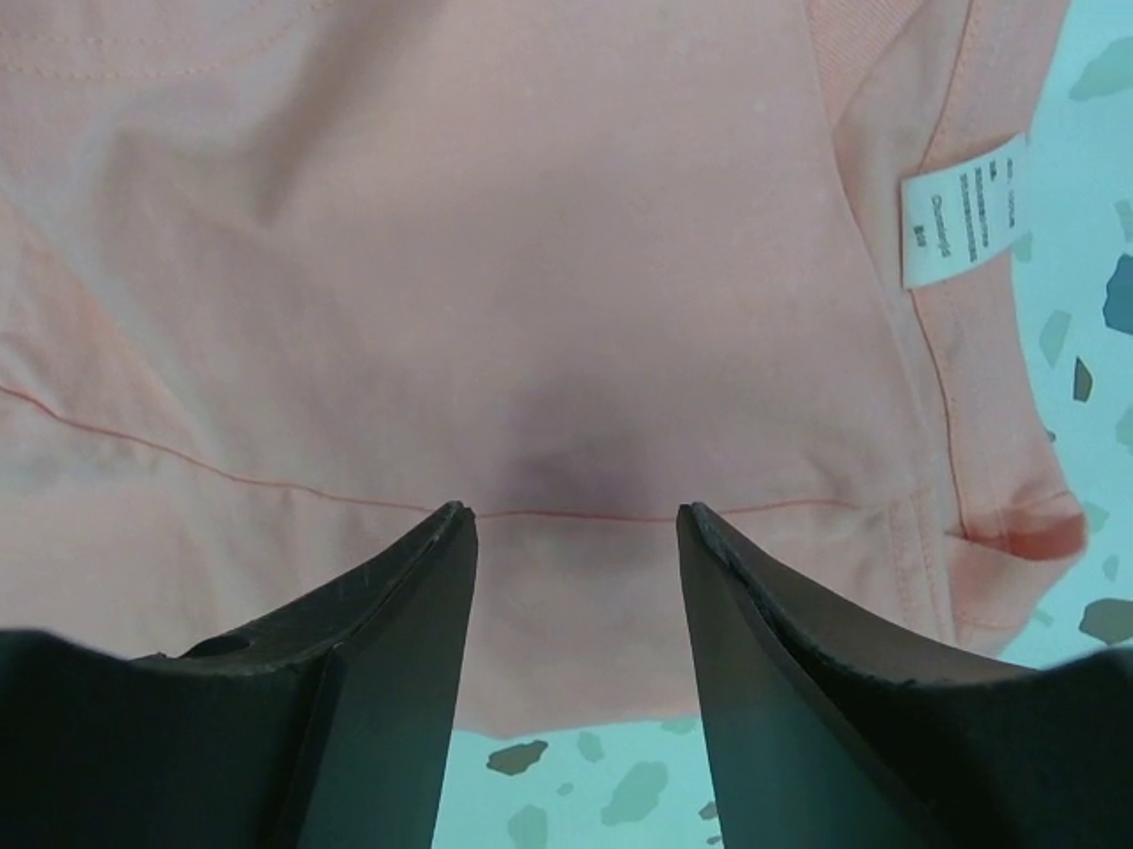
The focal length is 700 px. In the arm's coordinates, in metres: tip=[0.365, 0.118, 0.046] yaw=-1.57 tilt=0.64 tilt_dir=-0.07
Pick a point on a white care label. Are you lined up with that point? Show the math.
White care label: at (962, 220)
Spot straight below the gripper: (568, 473)
Gap right in the picture ≈ 0.094 m
Gap up in the picture ≈ 0.065 m
Picture right, in the arm's axes = (cos(yaw), sin(yaw)) = (cos(-1.57), sin(-1.57)) = (0.001, -1.000)
Picture up, in the arm's axes = (-sin(yaw), cos(yaw)) = (1.000, 0.001)
Move = gap right × picture right + gap up × picture up = 0.094 × (0.001, -1.000) + 0.065 × (1.000, 0.001) = (0.065, -0.094) m
New position = tip + move = (0.365, 0.118) + (0.065, -0.094) = (0.430, 0.024) m
Length of the move = √(0.065² + (-0.094)²) = 0.114 m
Lined up (within 0.02 m)? 0.114 ≥ 0.02, so no
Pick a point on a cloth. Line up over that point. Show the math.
Cloth: at (356, 264)
Spot straight below the gripper: (568, 473)
Gap right in the picture ≈ -0.050 m
Gap up in the picture ≈ 0.053 m
Picture right, in the arm's axes = (cos(yaw), sin(yaw)) = (cos(-1.57), sin(-1.57)) = (0.001, -1.000)
Picture up, in the arm's axes = (-sin(yaw), cos(yaw)) = (1.000, 0.001)
Move = gap right × picture right + gap up × picture up = -0.050 × (0.001, -1.000) + 0.053 × (1.000, 0.001) = (0.053, 0.050) m
New position = tip + move = (0.365, 0.118) + (0.053, 0.050) = (0.418, 0.168) m
Length of the move = √(0.053² + 0.050²) = 0.073 m
Lined up already (within 0.02 m)? 0.073 ≥ 0.02, so no
